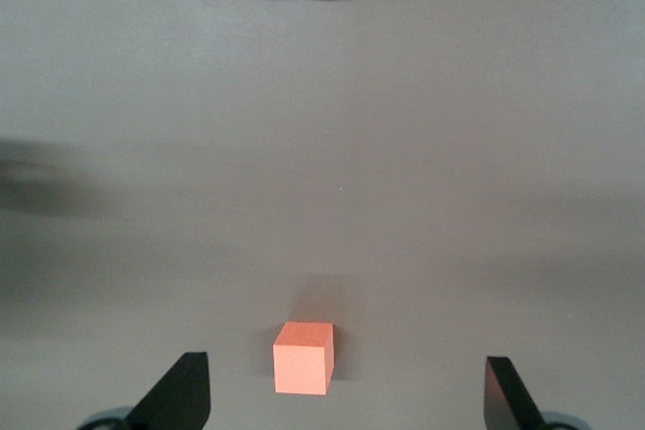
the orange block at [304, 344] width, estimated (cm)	7.1
